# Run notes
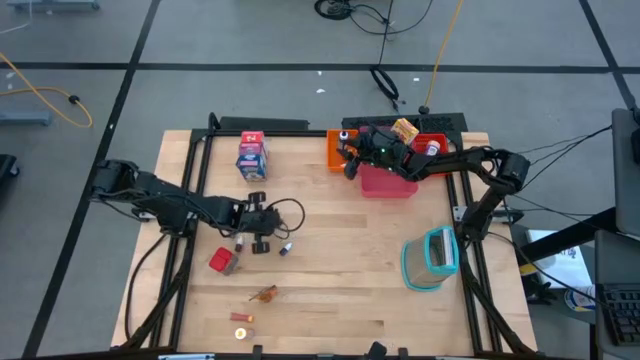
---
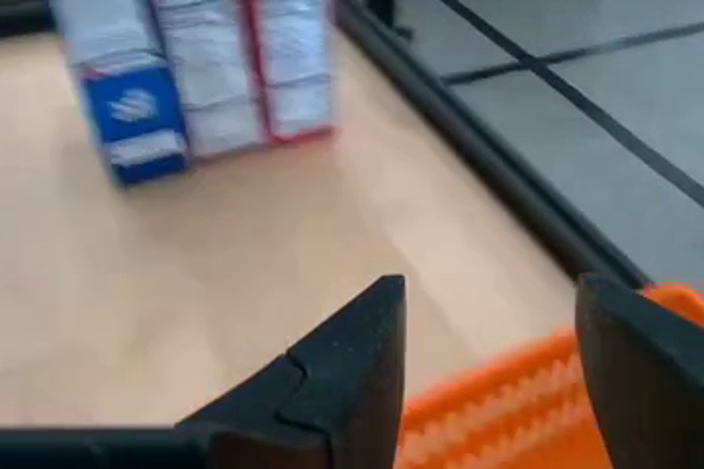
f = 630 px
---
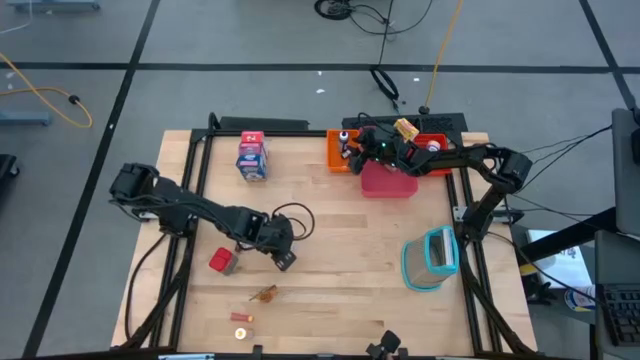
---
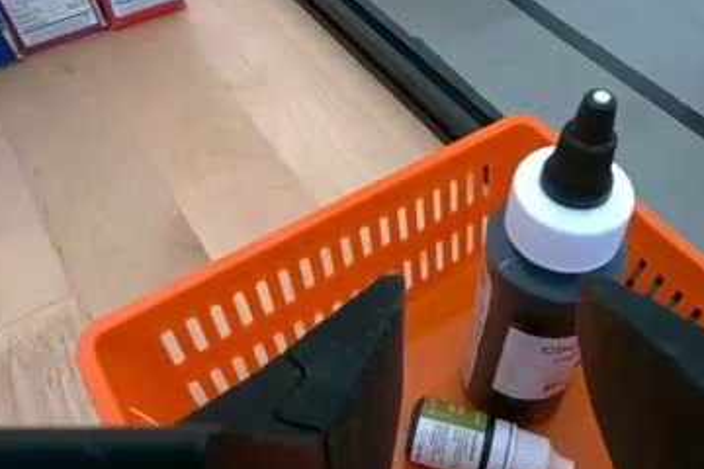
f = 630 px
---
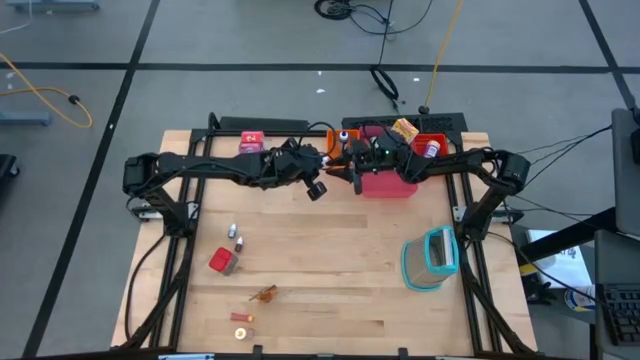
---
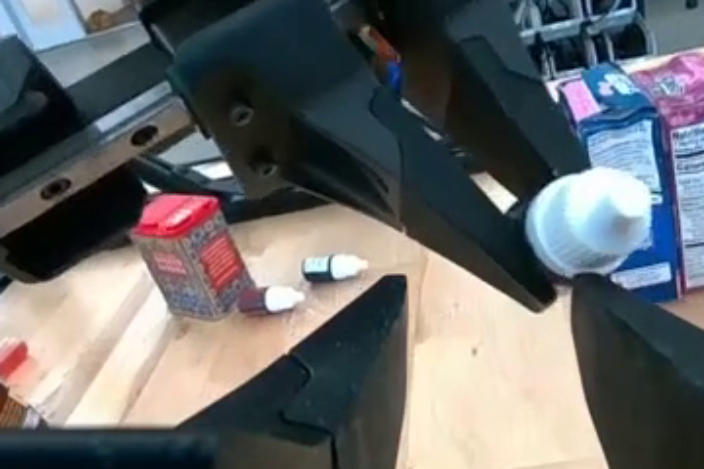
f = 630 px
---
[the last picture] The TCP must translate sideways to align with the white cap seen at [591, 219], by 1.6 cm right.
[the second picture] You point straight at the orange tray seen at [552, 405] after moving 3.3 cm right and 9.1 cm down.
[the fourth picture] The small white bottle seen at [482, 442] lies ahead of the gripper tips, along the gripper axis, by 4.5 cm.
